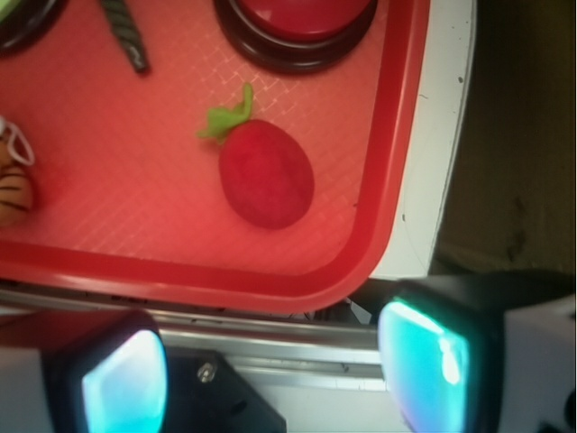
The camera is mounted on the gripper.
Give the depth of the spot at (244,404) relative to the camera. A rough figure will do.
7 inches
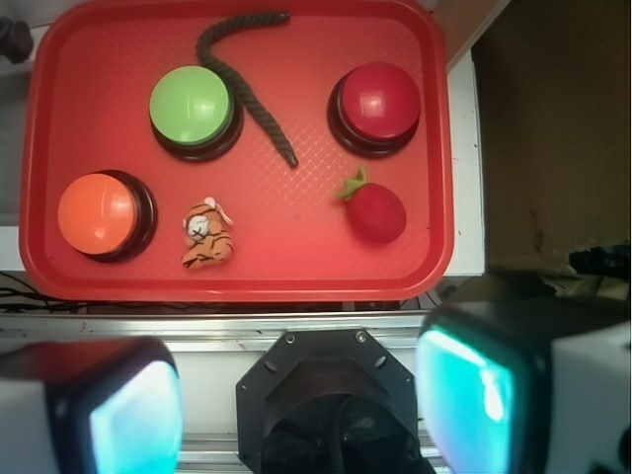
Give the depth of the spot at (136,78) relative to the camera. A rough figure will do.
12 inches
